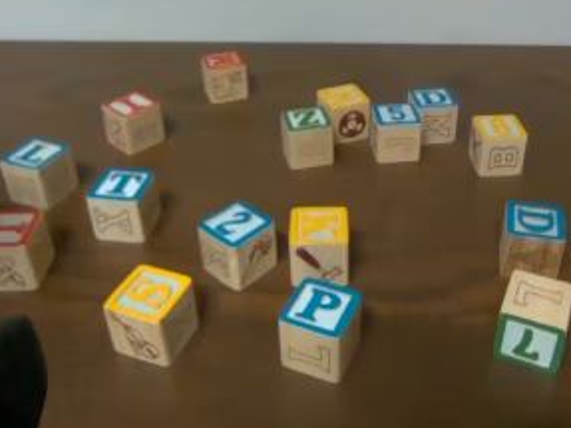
<question>If you covered the right half of this photo with your hand, would most of the yellow-faced cube at <496, 142> still be visible?</question>
<answer>no</answer>
<question>Placing cropped thumbnails of the yellow-faced cube at <496, 142> and the patterned cube at <235, 231> side by side in their original left-to-right order, which would be at the right end, the patterned cube at <235, 231> or the yellow-faced cube at <496, 142>?</question>
<answer>the yellow-faced cube</answer>
